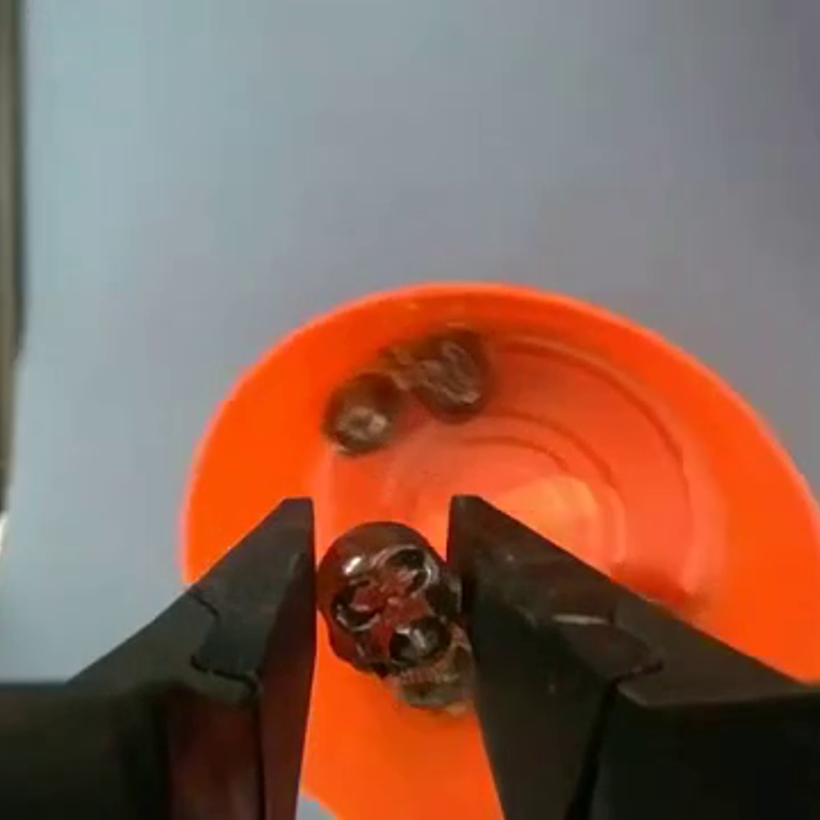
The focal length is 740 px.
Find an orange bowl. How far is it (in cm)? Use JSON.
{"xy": [616, 447], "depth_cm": 15.7}
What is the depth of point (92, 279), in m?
0.20
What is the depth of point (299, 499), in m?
0.10
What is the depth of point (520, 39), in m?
0.15
